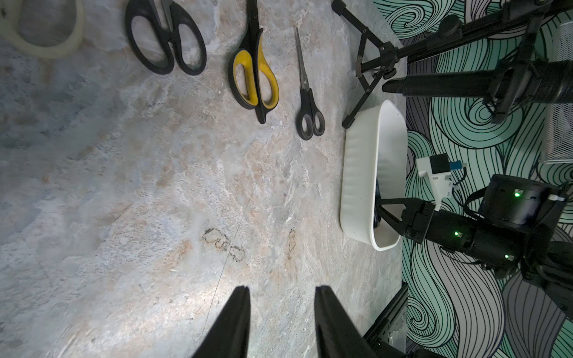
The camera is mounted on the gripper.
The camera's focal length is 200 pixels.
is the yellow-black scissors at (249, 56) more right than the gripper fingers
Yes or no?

No

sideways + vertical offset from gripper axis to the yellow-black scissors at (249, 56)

Left by 35 millimetres / up by 103 millimetres

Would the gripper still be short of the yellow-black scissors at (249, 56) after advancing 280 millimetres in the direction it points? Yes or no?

No

